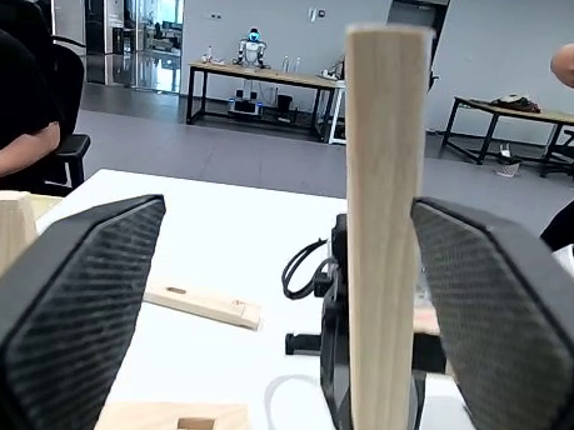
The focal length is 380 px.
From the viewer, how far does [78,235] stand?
0.218 ft

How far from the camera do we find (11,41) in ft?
3.424

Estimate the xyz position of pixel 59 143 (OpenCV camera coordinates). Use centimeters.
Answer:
(-70.6, -22.4, 117.3)

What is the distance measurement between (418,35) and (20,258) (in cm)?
12.2

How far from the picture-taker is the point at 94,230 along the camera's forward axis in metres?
0.069

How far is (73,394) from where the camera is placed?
6.8 centimetres

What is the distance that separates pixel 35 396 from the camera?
0.059 m

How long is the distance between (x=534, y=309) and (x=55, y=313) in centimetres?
7.1

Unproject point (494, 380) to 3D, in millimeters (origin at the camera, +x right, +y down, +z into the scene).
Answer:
(34, 27, 64)

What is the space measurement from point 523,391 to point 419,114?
101 mm

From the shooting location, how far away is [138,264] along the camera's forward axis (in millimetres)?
86

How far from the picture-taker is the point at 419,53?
12.3 centimetres

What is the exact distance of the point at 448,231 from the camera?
0.080m

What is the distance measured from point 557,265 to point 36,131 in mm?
1316

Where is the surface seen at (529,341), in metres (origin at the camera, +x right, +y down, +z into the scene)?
(0.035, 0.018, 0.055)

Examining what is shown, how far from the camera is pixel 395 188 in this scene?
0.482 feet
